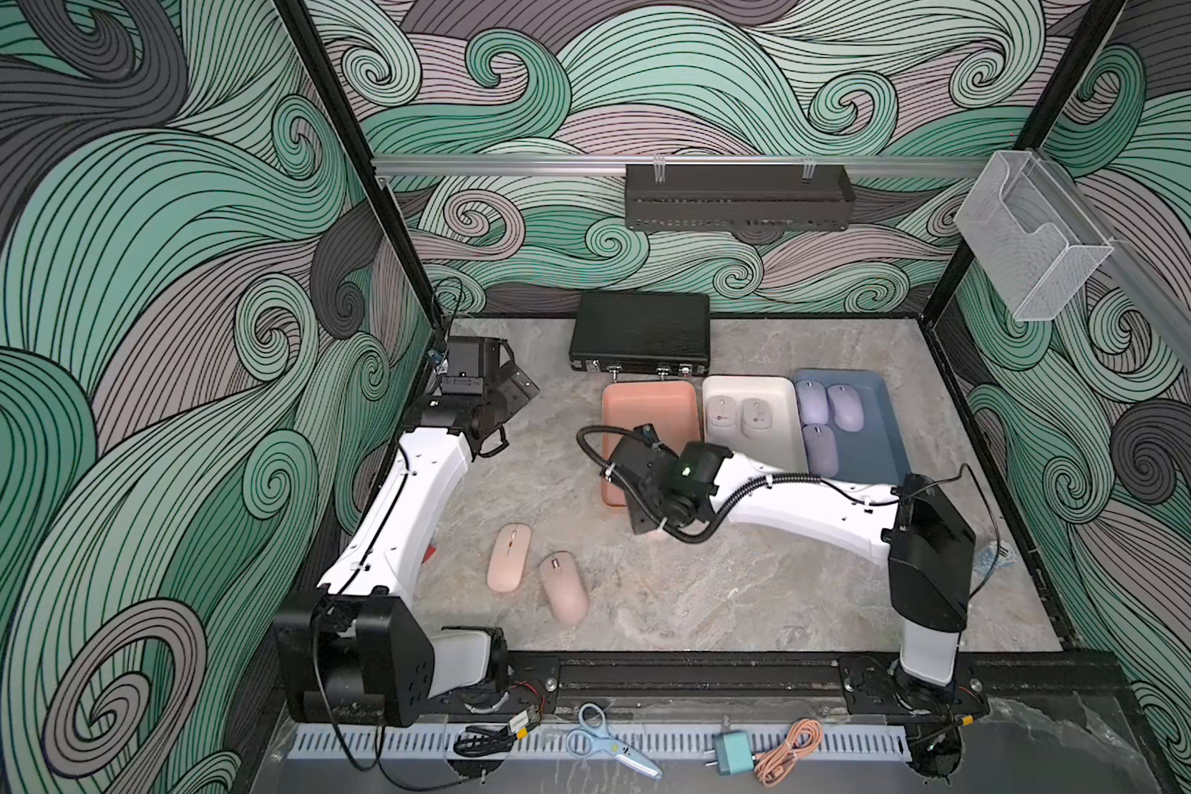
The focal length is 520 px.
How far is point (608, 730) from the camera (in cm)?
71.3
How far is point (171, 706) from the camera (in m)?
0.598
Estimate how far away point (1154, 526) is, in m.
0.717
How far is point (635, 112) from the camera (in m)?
0.911
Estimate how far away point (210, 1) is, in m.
0.655
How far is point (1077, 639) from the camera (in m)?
0.832
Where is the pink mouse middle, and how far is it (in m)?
(565, 589), 0.819 m
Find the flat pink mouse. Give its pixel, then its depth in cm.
(507, 565), 85.1 cm
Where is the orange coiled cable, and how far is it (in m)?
(773, 767), 0.664 m
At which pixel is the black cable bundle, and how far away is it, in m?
(474, 741), 0.733 m
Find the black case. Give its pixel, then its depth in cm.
(673, 330), 115.1 cm
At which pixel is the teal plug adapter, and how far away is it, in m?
(733, 751), 0.677 m
